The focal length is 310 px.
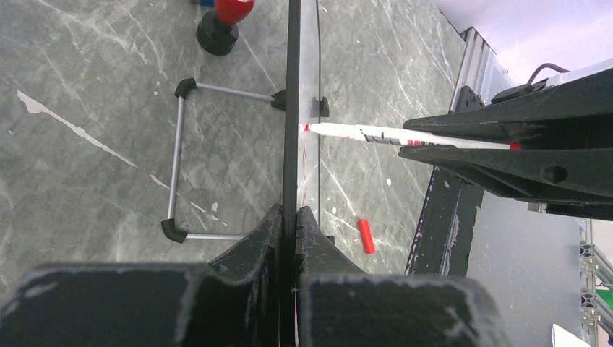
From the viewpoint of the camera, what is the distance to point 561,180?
0.14 metres

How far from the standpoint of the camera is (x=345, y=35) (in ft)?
1.50

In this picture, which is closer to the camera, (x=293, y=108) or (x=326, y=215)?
(x=293, y=108)

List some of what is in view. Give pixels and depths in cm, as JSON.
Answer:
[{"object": "desk", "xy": [94, 87], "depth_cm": 26.6}]

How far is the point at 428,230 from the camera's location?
0.45 m

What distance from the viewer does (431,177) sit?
1.585ft

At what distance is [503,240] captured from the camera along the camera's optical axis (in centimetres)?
54.8

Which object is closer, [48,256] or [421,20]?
[48,256]

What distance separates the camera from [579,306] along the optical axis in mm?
647

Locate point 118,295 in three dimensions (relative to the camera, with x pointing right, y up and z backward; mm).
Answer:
(-20, -13, -32)

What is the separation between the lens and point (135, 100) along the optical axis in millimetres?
281

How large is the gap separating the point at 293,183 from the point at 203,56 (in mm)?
259

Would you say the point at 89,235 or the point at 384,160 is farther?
the point at 384,160

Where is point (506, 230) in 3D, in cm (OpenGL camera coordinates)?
(36.4, -9.9, -56.0)

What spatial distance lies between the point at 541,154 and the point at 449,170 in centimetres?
5.6

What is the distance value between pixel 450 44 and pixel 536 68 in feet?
0.82

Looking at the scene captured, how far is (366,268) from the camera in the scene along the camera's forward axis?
0.38 m

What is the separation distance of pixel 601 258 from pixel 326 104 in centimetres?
83.4
